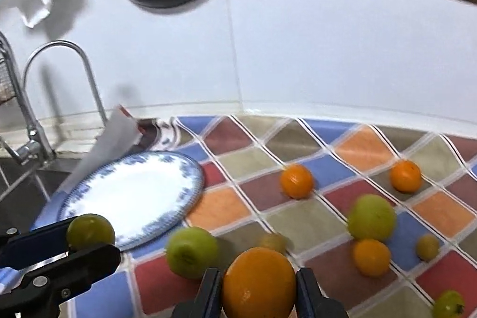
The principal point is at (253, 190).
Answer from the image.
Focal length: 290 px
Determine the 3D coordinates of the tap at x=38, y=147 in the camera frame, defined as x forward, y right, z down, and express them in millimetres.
[537, -522, -120]
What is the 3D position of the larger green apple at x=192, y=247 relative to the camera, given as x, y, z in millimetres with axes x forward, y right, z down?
[246, -57, 43]
